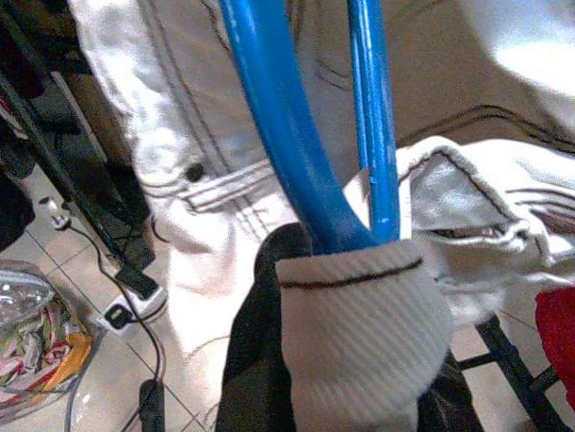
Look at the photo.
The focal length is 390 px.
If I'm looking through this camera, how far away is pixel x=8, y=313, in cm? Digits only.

75.0

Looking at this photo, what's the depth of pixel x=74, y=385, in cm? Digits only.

80.3

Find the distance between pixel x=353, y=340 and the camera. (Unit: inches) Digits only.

2.1

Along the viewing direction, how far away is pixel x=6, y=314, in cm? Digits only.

75.0

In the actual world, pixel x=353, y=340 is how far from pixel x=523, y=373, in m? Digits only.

0.813

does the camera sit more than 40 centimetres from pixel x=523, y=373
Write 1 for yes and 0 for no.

1

